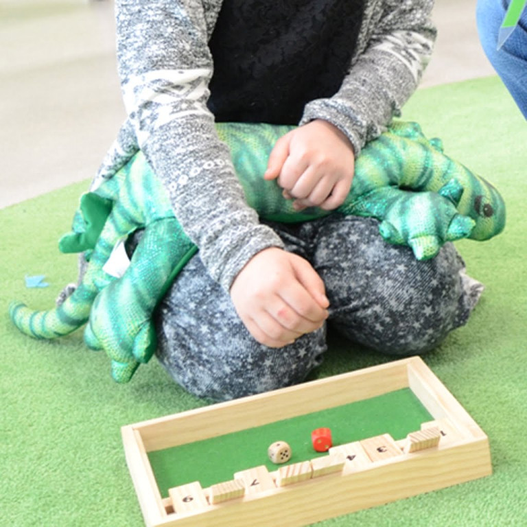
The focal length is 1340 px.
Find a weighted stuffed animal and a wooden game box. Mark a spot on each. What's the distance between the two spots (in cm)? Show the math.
Weighted stuffed animal: at (164, 249), depth ≈ 142.1 cm
Wooden game box: at (311, 486), depth ≈ 123.7 cm
Gap in the image plane ≈ 26.6 cm
Depth gap = 142.1 - 123.7 = 18.4 cm
Total distance = sqrt(gap in the image plane^2 + depth gap^2) = sqrt(26.6^2 + 18.4^2) = 32.3 cm
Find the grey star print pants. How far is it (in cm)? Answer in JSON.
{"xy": [354, 295], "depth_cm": 145.3}
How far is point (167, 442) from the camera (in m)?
1.35
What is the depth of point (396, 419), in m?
1.38
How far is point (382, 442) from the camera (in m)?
1.28
